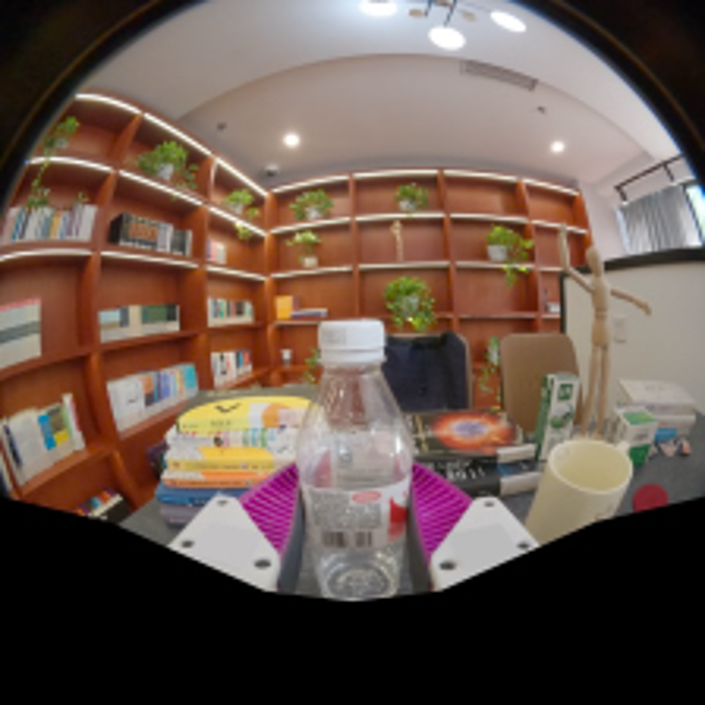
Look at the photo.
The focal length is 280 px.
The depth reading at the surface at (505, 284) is seven feet.
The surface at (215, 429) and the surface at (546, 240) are nine feet apart.
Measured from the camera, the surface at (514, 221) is six feet away.
